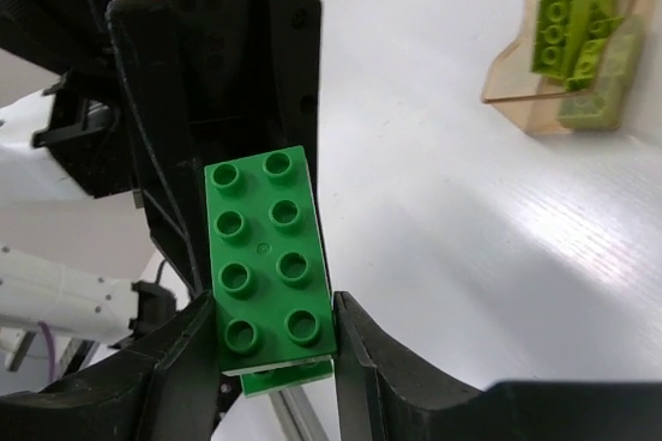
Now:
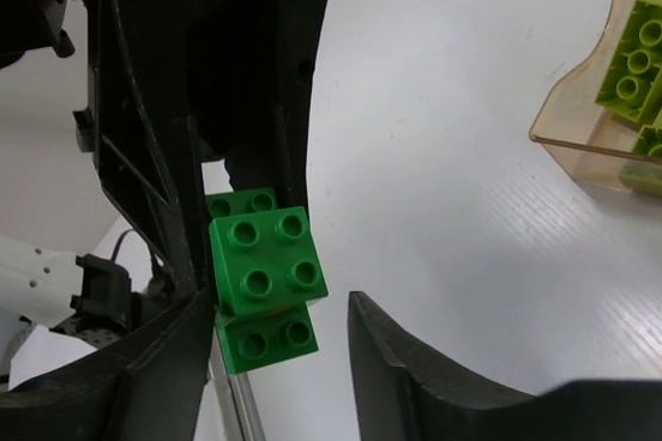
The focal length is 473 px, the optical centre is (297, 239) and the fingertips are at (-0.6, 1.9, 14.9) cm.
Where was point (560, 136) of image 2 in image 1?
[505, 94]
